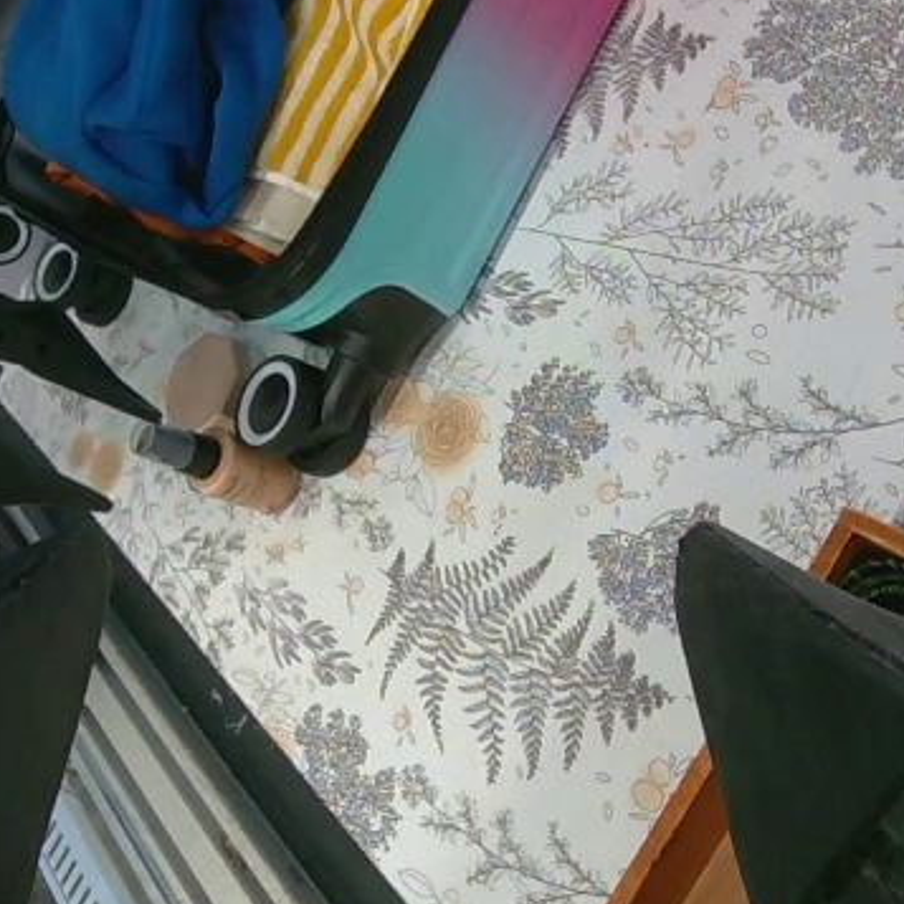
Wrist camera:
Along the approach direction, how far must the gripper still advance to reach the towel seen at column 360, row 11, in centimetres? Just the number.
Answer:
38.8
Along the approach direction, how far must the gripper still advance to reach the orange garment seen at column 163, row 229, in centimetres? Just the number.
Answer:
35.4
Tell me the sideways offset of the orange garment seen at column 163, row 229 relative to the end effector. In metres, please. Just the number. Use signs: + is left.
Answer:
0.129
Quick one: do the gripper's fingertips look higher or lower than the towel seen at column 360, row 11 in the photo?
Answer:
lower
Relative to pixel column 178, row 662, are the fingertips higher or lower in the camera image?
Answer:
higher
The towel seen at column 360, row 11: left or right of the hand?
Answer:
left
